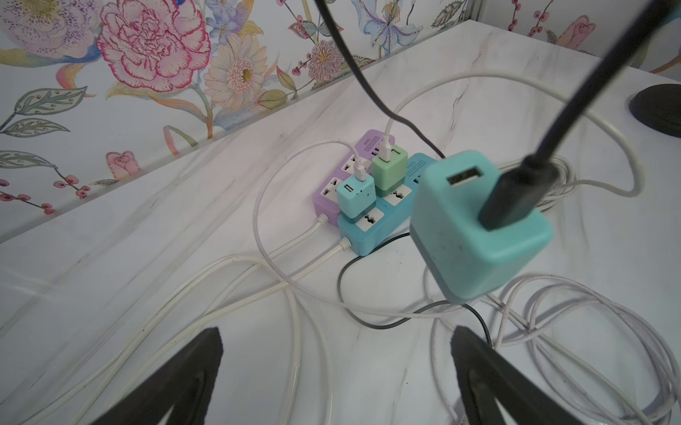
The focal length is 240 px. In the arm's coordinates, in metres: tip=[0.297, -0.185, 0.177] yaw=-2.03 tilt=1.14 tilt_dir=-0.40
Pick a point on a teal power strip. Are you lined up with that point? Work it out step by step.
Teal power strip: pixel (368, 234)
Where the gripper would land if lowered straight down: (358, 378)
Error right in the picture ≈ 0.020 m
Error up in the picture ≈ 0.124 m
Picture right, in the arm's axes = (cos(yaw), sin(yaw)) = (cos(-2.03), sin(-2.03)) = (-0.443, -0.896)
Picture up, in the arm's axes = (-sin(yaw), cos(yaw)) = (0.896, -0.443)
Move = error right * picture right + error up * picture up = 0.020 * (-0.443, -0.896) + 0.124 * (0.896, -0.443) = (0.102, -0.073) m
New position = tip + move = (0.297, -0.185) + (0.102, -0.073) = (0.399, -0.258) m
Distance to move = sqrt(0.102^2 + (-0.073)^2) = 0.125 m
Lined up (within 0.02 m)? 0.125 >= 0.02, so no
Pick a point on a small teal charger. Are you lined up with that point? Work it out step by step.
Small teal charger: pixel (356, 198)
Where the gripper would land if lowered straight down: (358, 378)
Error right in the picture ≈ 0.010 m
Error up in the picture ≈ 0.145 m
Picture right, in the arm's axes = (cos(yaw), sin(yaw)) = (cos(-2.03), sin(-2.03)) = (-0.443, -0.896)
Picture up, in the arm's axes = (-sin(yaw), cos(yaw)) = (0.896, -0.443)
Move = error right * picture right + error up * picture up = 0.010 * (-0.443, -0.896) + 0.145 * (0.896, -0.443) = (0.125, -0.073) m
New position = tip + move = (0.297, -0.185) + (0.125, -0.073) = (0.422, -0.258) m
Distance to move = sqrt(0.125^2 + (-0.073)^2) = 0.145 m
Lined up (within 0.02 m)? 0.145 >= 0.02, so no
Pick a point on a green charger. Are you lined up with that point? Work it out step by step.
Green charger: pixel (389, 172)
Where the gripper would land if lowered straight down: (358, 378)
Error right in the picture ≈ 0.048 m
Error up in the picture ≈ 0.178 m
Picture right, in the arm's axes = (cos(yaw), sin(yaw)) = (cos(-2.03), sin(-2.03)) = (-0.443, -0.896)
Picture up, in the arm's axes = (-sin(yaw), cos(yaw)) = (0.896, -0.443)
Move = error right * picture right + error up * picture up = 0.048 * (-0.443, -0.896) + 0.178 * (0.896, -0.443) = (0.138, -0.122) m
New position = tip + move = (0.297, -0.185) + (0.138, -0.122) = (0.435, -0.307) m
Distance to move = sqrt(0.138^2 + (-0.122)^2) = 0.184 m
Lined up (within 0.02 m)? 0.184 >= 0.02, so no
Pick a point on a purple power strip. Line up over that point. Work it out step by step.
Purple power strip: pixel (328, 191)
Where the gripper would land if lowered straight down: (358, 378)
Error right in the picture ≈ -0.028 m
Error up in the picture ≈ 0.196 m
Picture right, in the arm's axes = (cos(yaw), sin(yaw)) = (cos(-2.03), sin(-2.03)) = (-0.443, -0.896)
Picture up, in the arm's axes = (-sin(yaw), cos(yaw)) = (0.896, -0.443)
Move = error right * picture right + error up * picture up = -0.028 * (-0.443, -0.896) + 0.196 * (0.896, -0.443) = (0.188, -0.062) m
New position = tip + move = (0.297, -0.185) + (0.188, -0.062) = (0.485, -0.247) m
Distance to move = sqrt(0.188^2 + (-0.062)^2) = 0.198 m
Lined up already (within 0.02 m)? 0.198 >= 0.02, so no
